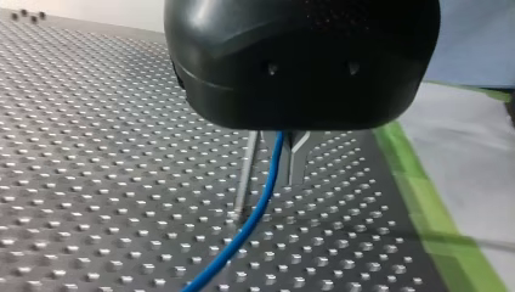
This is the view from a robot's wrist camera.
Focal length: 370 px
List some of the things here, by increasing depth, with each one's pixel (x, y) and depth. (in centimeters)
1. thin metal rod: [241, 202]; 28.4 cm
2. green tape: [458, 258]; 29.7 cm
3. green tape: [502, 96]; 71.4 cm

